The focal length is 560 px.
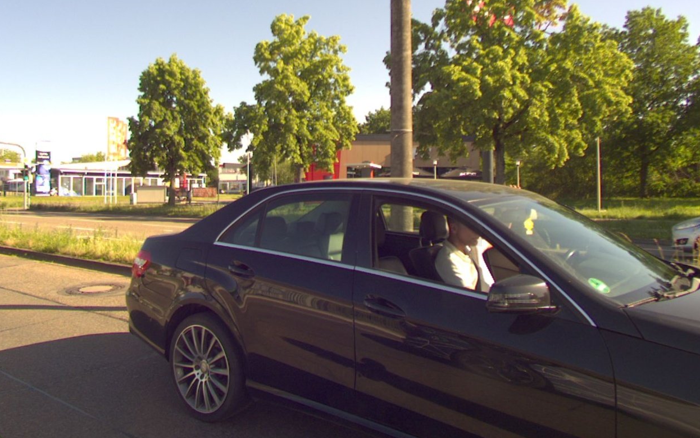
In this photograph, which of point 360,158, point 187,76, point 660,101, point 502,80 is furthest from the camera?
point 660,101

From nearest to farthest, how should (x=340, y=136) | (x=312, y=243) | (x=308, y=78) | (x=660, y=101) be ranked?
(x=312, y=243)
(x=308, y=78)
(x=340, y=136)
(x=660, y=101)

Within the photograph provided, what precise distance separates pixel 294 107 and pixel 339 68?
3.46 m

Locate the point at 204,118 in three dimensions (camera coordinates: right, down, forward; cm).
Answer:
(-1037, -692, 3850)

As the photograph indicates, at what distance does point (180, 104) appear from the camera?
127 feet

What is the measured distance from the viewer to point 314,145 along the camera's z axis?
3241cm

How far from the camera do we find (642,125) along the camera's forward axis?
45.3 m

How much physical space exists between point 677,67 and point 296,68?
30227mm

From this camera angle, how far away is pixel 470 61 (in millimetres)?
24703

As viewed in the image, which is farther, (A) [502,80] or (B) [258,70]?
(B) [258,70]

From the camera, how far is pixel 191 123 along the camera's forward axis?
137 feet

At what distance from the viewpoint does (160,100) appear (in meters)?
38.6

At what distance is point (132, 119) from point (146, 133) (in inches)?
62.0

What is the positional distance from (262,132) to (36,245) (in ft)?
64.7

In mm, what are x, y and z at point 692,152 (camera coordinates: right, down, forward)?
(28045, -5548, 50270)

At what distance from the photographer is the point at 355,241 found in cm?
442

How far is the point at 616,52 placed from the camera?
2394cm

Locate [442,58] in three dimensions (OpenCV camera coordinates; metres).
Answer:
(4.35, -7.43, 26.89)

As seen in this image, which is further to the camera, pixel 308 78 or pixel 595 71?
pixel 308 78

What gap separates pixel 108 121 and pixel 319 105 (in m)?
32.0

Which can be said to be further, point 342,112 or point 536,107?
point 342,112

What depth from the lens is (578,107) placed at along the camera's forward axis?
90.2 ft

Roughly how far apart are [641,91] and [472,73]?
26492 millimetres
